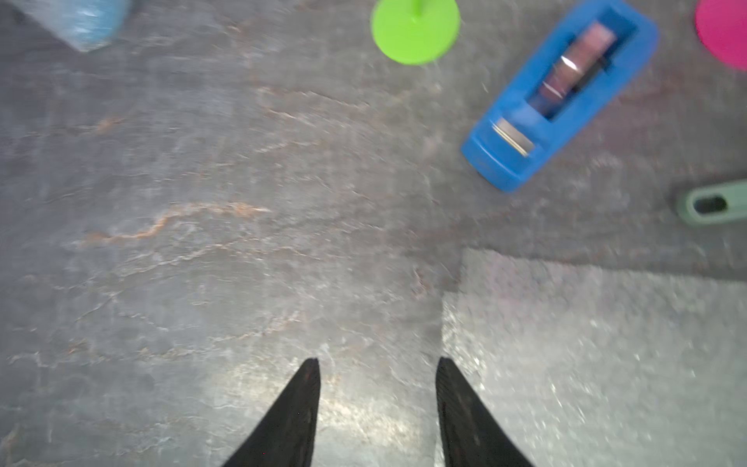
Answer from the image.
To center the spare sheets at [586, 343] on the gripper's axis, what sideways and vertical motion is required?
In the gripper's frame, pointing the fingers straight at the spare sheets at [586, 343] calls for a shift of 14.2 centimeters to the right and 5.8 centimeters down.
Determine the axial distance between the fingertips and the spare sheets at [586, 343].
6.5 centimeters.
